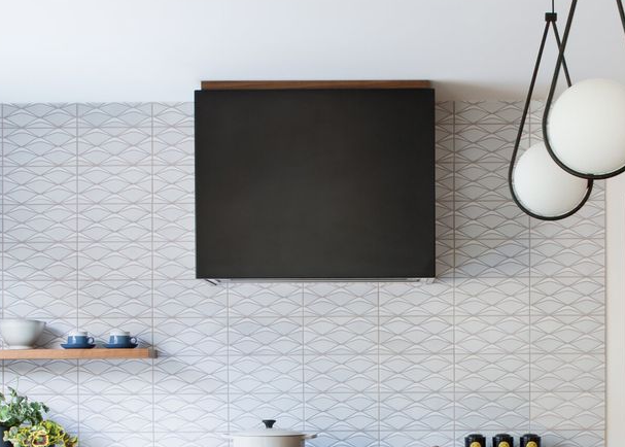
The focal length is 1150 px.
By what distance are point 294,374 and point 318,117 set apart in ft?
3.80

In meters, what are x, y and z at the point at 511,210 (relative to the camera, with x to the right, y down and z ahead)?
(0.90, -0.06, 5.15)

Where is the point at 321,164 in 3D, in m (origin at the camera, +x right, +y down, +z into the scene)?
(0.04, -0.25, 4.84)

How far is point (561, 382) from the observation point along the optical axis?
505cm

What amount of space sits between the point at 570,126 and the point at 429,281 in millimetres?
2799

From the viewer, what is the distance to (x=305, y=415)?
5.15 m

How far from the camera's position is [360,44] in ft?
14.2

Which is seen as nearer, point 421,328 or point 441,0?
point 441,0

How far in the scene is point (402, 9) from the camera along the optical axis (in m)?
3.87

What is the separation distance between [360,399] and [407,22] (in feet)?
6.09

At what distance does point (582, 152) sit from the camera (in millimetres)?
2388

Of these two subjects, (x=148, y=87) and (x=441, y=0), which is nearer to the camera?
(x=441, y=0)

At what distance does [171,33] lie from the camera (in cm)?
424

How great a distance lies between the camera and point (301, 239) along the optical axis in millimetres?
4844

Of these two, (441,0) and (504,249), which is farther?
(504,249)

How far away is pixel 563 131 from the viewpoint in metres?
2.41

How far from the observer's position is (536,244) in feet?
16.8

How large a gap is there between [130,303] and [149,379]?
1.16 ft

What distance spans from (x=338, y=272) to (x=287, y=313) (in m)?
0.46

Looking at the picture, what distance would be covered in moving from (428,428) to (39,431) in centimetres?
165

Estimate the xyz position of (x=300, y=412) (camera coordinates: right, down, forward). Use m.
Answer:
(-0.05, 0.85, 5.15)
